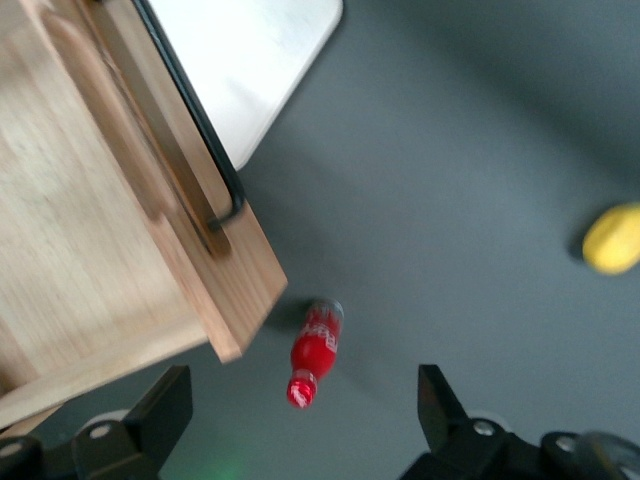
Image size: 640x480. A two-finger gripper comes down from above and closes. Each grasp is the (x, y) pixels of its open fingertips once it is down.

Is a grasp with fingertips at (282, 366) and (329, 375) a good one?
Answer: Yes

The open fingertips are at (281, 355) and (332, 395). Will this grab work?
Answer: Yes

